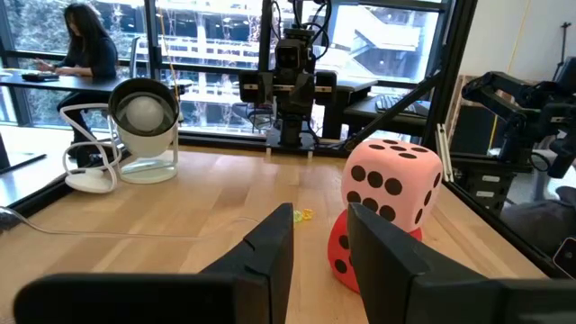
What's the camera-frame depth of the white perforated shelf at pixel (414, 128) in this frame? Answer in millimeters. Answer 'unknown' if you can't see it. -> unknown
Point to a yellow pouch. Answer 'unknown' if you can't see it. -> unknown
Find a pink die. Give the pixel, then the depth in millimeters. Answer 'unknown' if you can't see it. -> (392, 180), 277 mm
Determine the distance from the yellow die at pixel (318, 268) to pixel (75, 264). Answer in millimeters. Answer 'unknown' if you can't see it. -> unknown
